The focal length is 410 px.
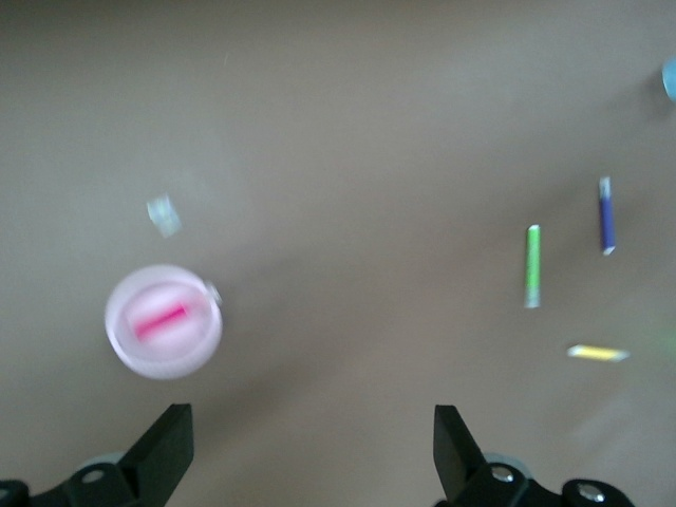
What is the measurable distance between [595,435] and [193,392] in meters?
0.686

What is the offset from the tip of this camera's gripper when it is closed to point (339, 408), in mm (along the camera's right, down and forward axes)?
(8, 131, 361)

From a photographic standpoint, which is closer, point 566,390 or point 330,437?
point 330,437

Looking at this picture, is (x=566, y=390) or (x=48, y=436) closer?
(x=48, y=436)

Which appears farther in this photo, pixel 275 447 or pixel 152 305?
pixel 275 447

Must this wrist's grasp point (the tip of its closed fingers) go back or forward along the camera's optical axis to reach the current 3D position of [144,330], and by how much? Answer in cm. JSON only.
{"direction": "forward", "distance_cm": 26.3}

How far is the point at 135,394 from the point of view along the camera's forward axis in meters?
0.433

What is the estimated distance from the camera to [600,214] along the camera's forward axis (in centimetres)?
72.6

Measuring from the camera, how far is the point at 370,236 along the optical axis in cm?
54.5

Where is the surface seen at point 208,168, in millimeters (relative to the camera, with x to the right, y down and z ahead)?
(-151, -102, 465)

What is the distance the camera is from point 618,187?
744 millimetres

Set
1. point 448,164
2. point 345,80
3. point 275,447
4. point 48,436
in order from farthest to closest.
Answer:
point 448,164
point 345,80
point 275,447
point 48,436

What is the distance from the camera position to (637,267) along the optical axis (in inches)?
30.11

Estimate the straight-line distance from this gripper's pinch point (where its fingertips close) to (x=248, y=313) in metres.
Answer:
0.332

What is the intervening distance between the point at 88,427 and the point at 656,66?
3.604 feet

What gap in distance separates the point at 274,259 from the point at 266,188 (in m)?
0.085

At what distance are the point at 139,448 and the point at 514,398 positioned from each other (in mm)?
644

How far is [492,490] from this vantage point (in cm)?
9.7

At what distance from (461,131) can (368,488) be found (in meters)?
0.518

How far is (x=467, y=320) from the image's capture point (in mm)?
606

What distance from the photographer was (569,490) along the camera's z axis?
0.315ft

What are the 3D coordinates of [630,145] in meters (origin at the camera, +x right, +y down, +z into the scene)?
(0.541, -0.212, 0.759)

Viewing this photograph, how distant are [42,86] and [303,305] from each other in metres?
0.356

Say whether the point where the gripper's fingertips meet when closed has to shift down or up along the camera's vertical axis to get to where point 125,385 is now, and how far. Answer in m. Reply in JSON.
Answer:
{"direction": "down", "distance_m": 0.072}

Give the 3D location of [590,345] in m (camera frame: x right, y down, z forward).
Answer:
(0.439, 0.154, 0.713)

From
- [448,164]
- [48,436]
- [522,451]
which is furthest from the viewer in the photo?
[522,451]

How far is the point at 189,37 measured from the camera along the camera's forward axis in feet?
1.503
